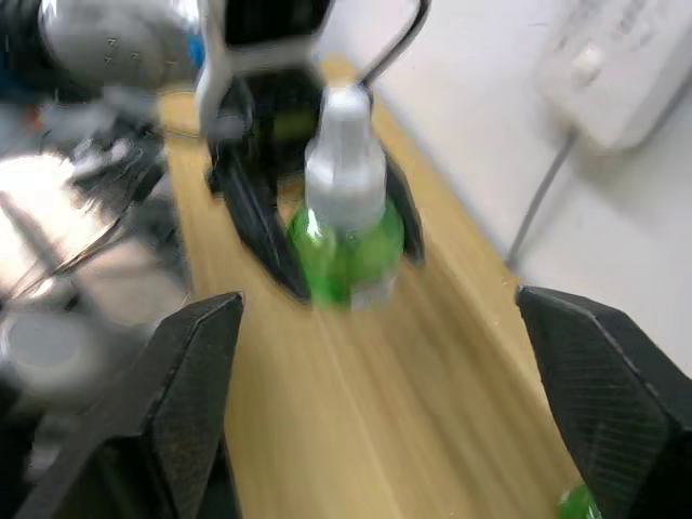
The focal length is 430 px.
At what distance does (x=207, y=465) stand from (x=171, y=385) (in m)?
0.021

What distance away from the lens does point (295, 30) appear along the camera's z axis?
17.7 centimetres

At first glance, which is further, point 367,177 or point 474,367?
point 474,367

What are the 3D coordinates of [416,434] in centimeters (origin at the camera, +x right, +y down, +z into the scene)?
(5.6, 13.8, 32.7)

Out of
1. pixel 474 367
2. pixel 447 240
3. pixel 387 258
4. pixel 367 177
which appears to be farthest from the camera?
pixel 447 240

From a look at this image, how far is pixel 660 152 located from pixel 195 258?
398 millimetres

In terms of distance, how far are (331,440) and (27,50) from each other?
0.326 metres

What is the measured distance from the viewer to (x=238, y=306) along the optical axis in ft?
0.327

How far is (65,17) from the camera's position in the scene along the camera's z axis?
0.743ft

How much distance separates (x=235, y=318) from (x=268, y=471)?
26.2 centimetres

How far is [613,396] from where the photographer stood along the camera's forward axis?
0.068 m

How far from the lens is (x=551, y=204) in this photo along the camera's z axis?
337 mm

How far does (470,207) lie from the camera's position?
1.495 ft

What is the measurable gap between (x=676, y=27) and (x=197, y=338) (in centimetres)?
23.8

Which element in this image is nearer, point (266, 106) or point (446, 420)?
point (266, 106)

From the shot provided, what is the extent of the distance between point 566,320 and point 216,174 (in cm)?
15.7

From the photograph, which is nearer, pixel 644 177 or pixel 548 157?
pixel 644 177

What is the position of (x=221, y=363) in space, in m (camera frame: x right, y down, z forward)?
(-0.025, 0.022, 0.086)

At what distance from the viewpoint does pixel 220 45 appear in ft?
0.567

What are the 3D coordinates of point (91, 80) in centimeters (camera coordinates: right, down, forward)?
(-15.4, -10.7, 25.3)

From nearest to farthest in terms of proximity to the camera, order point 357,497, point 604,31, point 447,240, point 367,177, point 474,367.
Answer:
point 367,177 → point 604,31 → point 357,497 → point 474,367 → point 447,240

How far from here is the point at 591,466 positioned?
7.3 cm

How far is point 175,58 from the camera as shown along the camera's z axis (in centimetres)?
24.8
